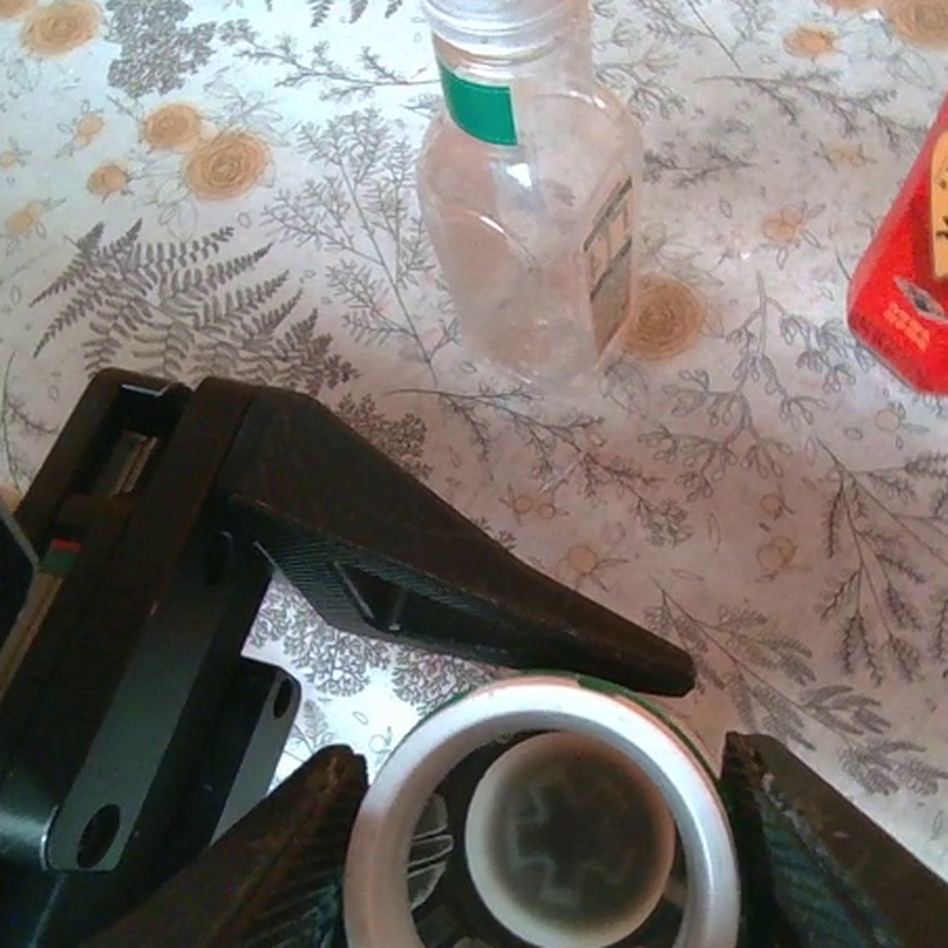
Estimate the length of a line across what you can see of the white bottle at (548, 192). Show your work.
Real span ≈ 6.6 cm
Edges: (419, 192), (637, 192)
Apparent span = 637 - 419 = 218 px
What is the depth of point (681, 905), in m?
0.087
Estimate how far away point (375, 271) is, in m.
0.346
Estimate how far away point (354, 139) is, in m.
0.374
